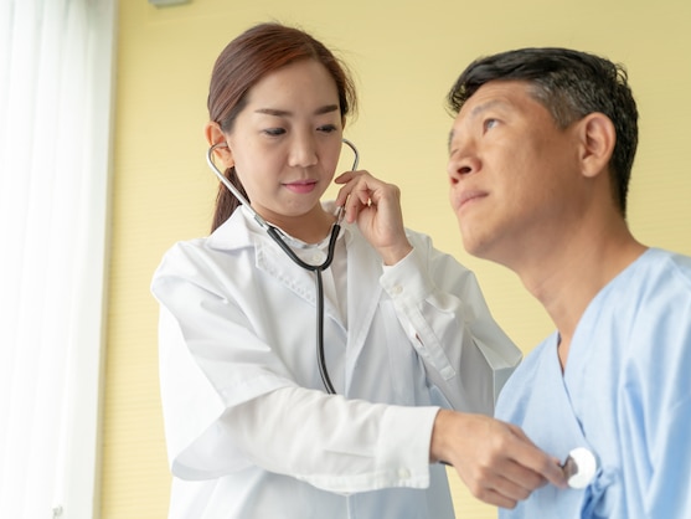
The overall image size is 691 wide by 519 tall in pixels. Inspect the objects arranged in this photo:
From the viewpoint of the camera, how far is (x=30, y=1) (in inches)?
112

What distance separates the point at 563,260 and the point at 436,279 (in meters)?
0.52

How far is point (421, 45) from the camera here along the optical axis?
318 cm

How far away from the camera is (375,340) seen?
1656 mm

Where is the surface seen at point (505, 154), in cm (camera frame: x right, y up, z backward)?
(22, 15, -133)

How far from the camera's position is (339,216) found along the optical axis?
177 cm

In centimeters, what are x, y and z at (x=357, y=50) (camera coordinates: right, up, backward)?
(4, 70, -322)

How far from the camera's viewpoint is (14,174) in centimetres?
269

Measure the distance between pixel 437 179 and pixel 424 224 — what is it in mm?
152

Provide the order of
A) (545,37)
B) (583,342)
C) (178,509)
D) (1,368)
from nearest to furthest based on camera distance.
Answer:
1. (583,342)
2. (178,509)
3. (1,368)
4. (545,37)

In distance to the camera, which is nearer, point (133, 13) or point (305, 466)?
point (305, 466)

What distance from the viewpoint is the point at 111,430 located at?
121 inches

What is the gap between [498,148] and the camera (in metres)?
1.34

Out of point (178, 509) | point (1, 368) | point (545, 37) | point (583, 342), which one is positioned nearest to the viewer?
point (583, 342)

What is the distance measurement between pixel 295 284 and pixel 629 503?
725 mm

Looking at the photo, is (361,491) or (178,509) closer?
(361,491)

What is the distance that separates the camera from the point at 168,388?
1574 millimetres

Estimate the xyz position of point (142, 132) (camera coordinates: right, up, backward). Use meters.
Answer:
(-0.69, 0.43, -3.27)

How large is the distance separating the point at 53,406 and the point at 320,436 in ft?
5.51

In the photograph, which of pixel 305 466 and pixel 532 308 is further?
pixel 532 308

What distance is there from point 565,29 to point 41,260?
5.88 feet

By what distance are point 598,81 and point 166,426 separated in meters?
0.86

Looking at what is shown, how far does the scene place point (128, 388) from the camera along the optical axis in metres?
3.08
